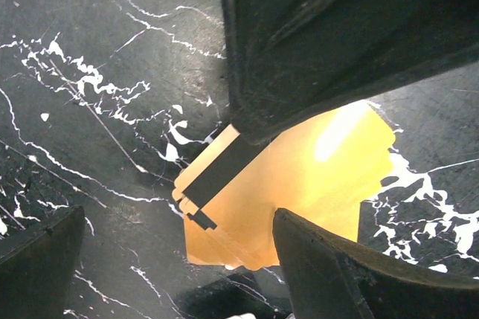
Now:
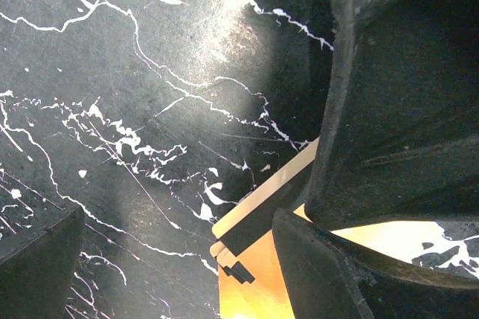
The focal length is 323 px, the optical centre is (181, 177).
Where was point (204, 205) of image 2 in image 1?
[170, 145]
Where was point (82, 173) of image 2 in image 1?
[44, 116]
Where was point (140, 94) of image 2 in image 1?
[101, 27]
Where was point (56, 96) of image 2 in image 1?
[14, 33]
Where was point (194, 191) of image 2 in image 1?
[159, 131]
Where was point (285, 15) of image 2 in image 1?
out of view
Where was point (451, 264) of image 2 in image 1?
[416, 198]
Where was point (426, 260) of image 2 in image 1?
[392, 195]
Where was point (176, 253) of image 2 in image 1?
[143, 198]
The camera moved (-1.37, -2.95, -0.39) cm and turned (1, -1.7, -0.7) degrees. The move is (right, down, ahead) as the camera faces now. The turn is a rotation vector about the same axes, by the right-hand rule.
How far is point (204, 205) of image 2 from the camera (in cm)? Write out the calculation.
Same point in image 1: (170, 145)
Lens distortion: small
Without the rotation = (170, 145) rotated by (-1, 1.7, 0.7) degrees = (180, 151)
Shift in y = 151 - 205 = -54 px
Pixels from centre = 151 - 177 = -26 px
Depth = (focal length * move down - pixels from centre * move ahead) / shift = (323 * (-2.95) - (-26) * (-0.39)) / (-54) = (-952.85 - 10.14) / (-54) = -962.99 / (-54) = 17.8 cm
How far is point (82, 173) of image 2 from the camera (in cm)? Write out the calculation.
Same point in image 1: (44, 116)
Lens distortion: small
Without the rotation = (44, 116) rotated by (-1, 1.7, 0.7) degrees = (56, 121)
Shift in y = 121 - 173 = -52 px
Pixels from centre = 121 - 177 = -56 px
Depth = (focal length * move down - pixels from centre * move ahead) / shift = (323 * (-2.95) - (-56) * (-0.39)) / (-52) = (-952.85 - 21.84) / (-52) = -974.69 / (-52) = 18.7 cm
